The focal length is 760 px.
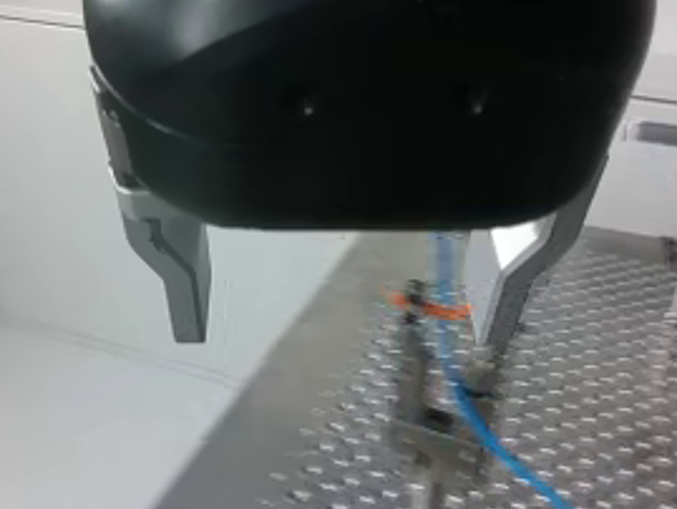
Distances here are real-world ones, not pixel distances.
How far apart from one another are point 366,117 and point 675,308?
0.555m

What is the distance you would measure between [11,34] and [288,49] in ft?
4.878

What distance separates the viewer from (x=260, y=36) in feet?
0.248

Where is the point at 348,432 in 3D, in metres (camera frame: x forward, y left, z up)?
(0.428, -0.006, -0.099)

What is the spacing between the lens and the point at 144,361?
1658 mm

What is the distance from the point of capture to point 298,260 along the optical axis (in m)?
1.434

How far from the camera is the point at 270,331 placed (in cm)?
153.3

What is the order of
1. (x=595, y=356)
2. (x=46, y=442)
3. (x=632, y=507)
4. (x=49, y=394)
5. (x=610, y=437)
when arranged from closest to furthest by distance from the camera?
(x=632, y=507), (x=610, y=437), (x=595, y=356), (x=46, y=442), (x=49, y=394)

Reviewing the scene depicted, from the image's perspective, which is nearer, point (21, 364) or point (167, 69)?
point (167, 69)

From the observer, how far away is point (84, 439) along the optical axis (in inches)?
55.78

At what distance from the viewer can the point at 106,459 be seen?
1373 millimetres

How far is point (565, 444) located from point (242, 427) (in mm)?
180

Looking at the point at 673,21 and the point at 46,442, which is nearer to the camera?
the point at 673,21

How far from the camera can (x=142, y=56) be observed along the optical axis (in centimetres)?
8.1

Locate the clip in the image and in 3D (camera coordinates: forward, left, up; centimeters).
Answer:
[426, 303], at (22.9, -2.6, -1.5)

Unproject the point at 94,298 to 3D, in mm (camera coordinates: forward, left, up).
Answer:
(1618, 527, -95)

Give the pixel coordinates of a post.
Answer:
[421, 411]

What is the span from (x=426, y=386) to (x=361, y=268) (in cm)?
38.1

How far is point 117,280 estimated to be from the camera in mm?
1580
